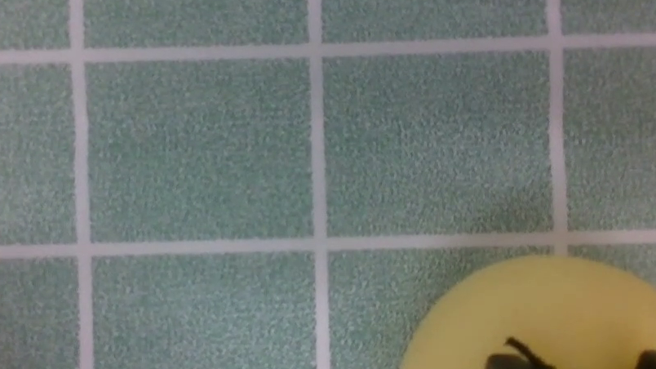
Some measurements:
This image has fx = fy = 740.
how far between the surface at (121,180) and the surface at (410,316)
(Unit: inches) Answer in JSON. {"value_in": 2.6}
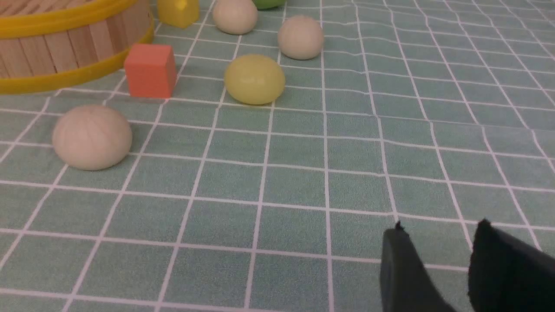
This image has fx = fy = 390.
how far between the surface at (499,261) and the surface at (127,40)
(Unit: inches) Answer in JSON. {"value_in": 15.3}
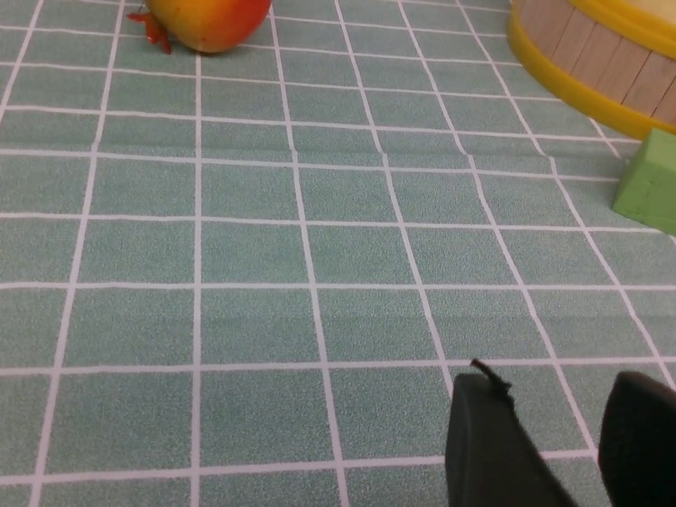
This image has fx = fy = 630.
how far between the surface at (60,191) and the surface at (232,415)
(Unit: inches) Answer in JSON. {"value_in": 5.2}
